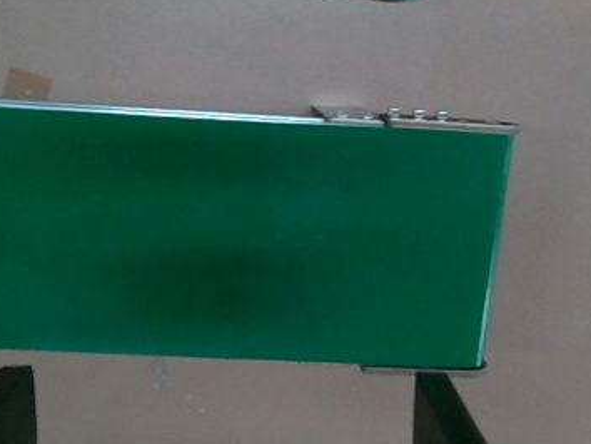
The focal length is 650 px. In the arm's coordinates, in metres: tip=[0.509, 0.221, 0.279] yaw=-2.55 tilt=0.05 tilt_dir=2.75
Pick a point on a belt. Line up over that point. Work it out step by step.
Belt: at (234, 234)
Where the gripper would land: (240, 198)
Offset right in the picture ≈ -0.004 m
Offset up in the picture ≈ -0.022 m
Picture right, in the arm's axes = (cos(yaw), sin(yaw)) = (cos(-2.55), sin(-2.55)) = (-0.830, -0.558)
Picture up, in the arm's axes = (-sin(yaw), cos(yaw)) = (0.558, -0.830)
Move = offset right × picture right + offset up × picture up = -0.004 × (-0.830, -0.558) + (-0.022) × (0.558, -0.830) = (-0.009, 0.020) m
New position = tip + move = (0.509, 0.221) + (-0.009, 0.020) = (0.500, 0.241) m
Distance to move = √((-0.009)² + 0.020²) = 0.022 m
Lined up before moving (within 0.02 m)? 0.022 ≥ 0.02, so no
